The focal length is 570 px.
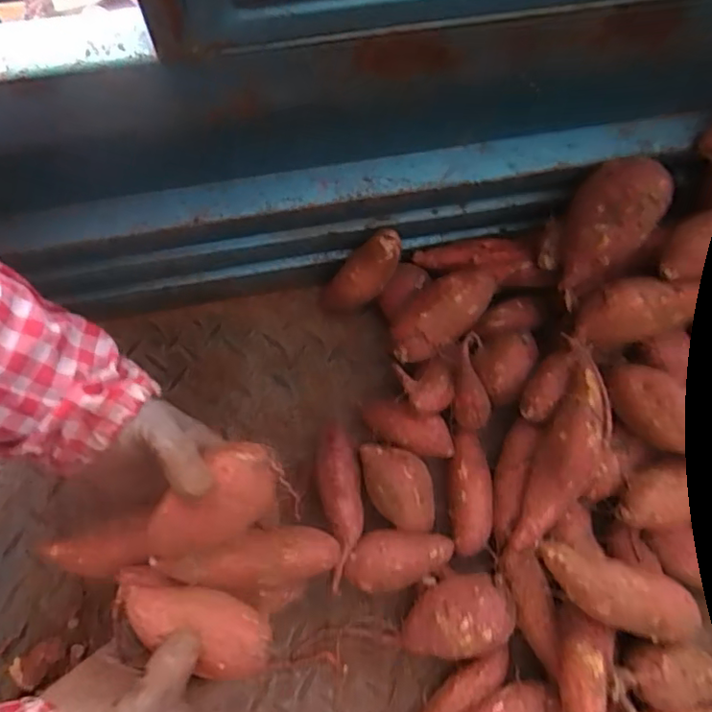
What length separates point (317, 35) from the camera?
300mm

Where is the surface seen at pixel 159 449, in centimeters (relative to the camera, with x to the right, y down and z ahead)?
(-11.7, 5.6, 34.2)

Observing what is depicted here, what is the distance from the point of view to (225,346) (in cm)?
56.4

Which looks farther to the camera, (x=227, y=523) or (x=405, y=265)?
(x=405, y=265)

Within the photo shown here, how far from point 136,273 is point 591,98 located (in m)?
0.400

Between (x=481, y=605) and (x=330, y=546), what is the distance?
0.436ft

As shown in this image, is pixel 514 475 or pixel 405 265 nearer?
pixel 514 475

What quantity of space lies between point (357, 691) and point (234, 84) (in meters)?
0.458

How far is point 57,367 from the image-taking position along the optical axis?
0.345 m

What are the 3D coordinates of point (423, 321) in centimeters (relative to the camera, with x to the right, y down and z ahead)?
(5.8, -2.9, 49.2)

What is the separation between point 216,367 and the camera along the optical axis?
0.560 meters

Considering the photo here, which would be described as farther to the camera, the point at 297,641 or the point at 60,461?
the point at 297,641

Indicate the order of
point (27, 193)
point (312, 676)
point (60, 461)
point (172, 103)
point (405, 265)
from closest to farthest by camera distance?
point (172, 103) → point (60, 461) → point (27, 193) → point (312, 676) → point (405, 265)

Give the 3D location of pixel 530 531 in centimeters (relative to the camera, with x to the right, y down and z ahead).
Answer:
(13.9, 14.0, 45.7)

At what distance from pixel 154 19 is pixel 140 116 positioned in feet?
0.210

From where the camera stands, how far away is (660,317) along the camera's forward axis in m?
0.451

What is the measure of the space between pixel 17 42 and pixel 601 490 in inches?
19.49

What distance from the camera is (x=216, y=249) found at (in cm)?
49.7

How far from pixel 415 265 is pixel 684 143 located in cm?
25.2

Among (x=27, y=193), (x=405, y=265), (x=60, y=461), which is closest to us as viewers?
(x=60, y=461)

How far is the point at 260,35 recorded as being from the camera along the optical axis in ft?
0.962

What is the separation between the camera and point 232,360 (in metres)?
0.561

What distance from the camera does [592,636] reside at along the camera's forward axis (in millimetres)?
426
